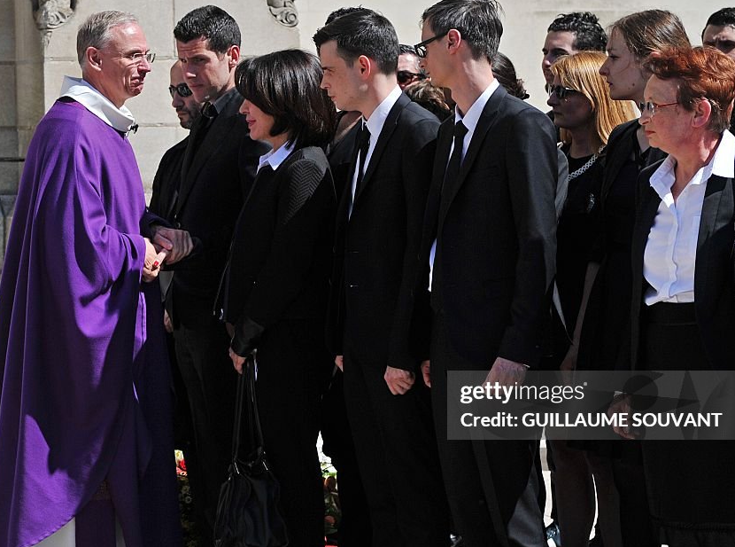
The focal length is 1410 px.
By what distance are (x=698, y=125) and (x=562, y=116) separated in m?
1.25

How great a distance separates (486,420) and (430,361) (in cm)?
32

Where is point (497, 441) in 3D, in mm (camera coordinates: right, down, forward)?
(410, 529, 4469)

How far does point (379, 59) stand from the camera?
194 inches

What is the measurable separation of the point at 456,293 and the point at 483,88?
69cm

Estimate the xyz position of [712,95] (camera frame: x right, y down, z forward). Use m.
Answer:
(1.04, -0.54, 4.30)

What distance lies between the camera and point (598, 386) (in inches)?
190

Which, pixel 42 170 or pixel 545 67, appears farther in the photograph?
pixel 545 67

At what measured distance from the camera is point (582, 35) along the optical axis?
6953 mm

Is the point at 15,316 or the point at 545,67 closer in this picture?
the point at 15,316

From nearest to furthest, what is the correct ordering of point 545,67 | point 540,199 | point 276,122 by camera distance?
point 540,199 → point 276,122 → point 545,67

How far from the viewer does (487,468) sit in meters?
4.47

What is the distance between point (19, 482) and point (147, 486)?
1.53ft

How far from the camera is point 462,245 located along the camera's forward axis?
4500 mm

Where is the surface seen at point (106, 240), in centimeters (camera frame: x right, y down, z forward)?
(-92, -12, 500)

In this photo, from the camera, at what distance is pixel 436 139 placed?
4.84 meters

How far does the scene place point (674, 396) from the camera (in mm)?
4318

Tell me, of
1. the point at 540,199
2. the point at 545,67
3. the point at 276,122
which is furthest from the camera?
the point at 545,67

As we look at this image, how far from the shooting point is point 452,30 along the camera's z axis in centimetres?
462

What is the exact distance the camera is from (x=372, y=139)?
4.94 m

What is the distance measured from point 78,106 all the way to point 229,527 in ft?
5.26

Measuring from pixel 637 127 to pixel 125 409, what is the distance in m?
2.08
